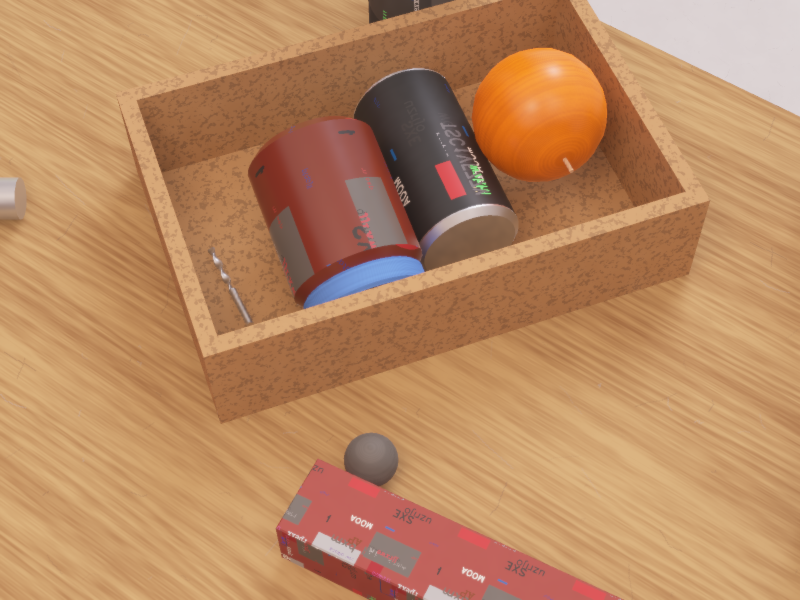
Between the can at (437, 167) and the jar at (333, 210), how far is it, in centimeters? No need to be exact.
=> 8 cm
How far apart, point to point, are the spot at (669, 566) and the ball at (371, 458), in centimeters? No need to be exact.
=> 17 cm
Does the spot at (597, 4) sit beyond the 100 cm mark from the camera?
=> yes
Estimate how far from the lens the jar at (333, 210) is. (Unit: centimeters) No need to be exact.
=> 77 cm
What's the z-distance of the ball at (371, 458) from the camera, in centimeters? No need to be exact.
=> 75 cm
How far away from the viewer does the can at (437, 167) sit, in centimeters? No need to be exact.
=> 81 cm
Compute the depth of the spot at (347, 264) in camera coordinates. (Unit: centimeters) No need to be exact.
=> 76 cm
